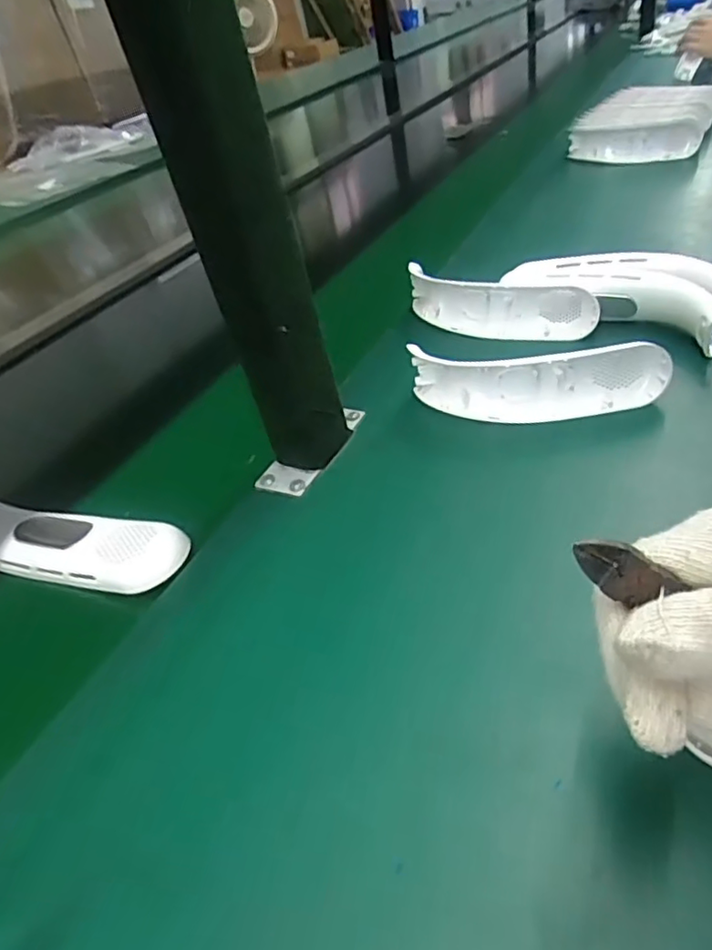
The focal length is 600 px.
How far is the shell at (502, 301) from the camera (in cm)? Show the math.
Opposite edges: (411, 294), (598, 322)
Physical size ~ 18.1 cm
Size in the image = sqrt((598 - 411)**2 + (322 - 294)**2) = 189 px
Distance from the camera = focal length * physical size / size in the image = 600 * 18.1 / 189 = 57.5 cm
